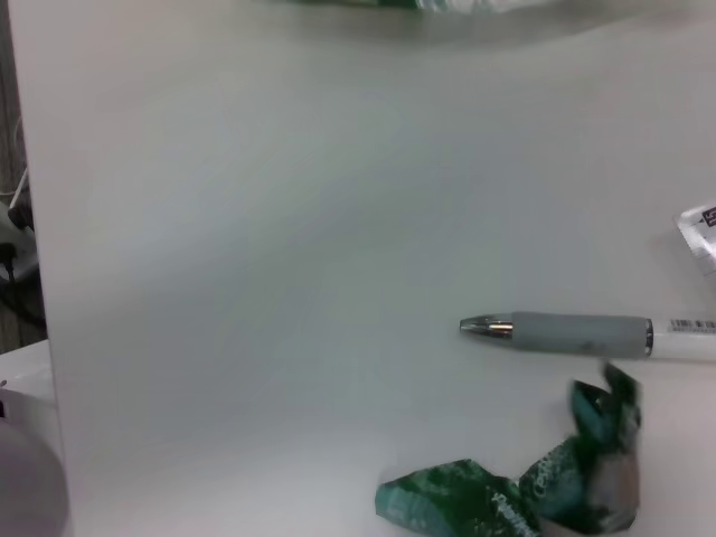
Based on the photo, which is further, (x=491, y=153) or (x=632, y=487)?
(x=491, y=153)

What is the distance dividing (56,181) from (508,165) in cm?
17.1

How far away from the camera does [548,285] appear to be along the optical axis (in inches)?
8.63

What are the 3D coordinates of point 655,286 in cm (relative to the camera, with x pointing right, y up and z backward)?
(9.1, -0.5, -21.4)

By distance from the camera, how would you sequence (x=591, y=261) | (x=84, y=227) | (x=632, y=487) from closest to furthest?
(x=632, y=487) → (x=591, y=261) → (x=84, y=227)

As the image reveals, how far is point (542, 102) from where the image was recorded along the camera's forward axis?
24.0cm

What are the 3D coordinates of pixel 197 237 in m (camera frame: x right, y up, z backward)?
(-0.061, 0.012, -0.246)

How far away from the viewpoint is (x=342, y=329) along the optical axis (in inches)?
8.90

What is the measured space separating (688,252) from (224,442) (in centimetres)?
16.0

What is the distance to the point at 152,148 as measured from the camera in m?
0.261

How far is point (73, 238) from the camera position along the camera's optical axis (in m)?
0.254

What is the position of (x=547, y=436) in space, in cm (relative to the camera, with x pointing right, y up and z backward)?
(5.5, -5.0, -20.5)

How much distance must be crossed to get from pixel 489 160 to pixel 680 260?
69mm

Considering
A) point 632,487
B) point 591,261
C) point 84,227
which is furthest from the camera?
point 84,227

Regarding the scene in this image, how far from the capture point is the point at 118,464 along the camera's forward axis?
0.224 metres

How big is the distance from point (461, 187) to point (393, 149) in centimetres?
2.9

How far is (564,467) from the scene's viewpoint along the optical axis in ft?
0.626

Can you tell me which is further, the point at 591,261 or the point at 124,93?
the point at 124,93

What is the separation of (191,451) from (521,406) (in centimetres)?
10.7

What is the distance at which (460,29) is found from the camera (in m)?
0.255

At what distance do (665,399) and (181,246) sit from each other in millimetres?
168

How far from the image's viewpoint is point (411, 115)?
0.809ft

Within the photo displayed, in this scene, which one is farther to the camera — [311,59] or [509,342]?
[311,59]
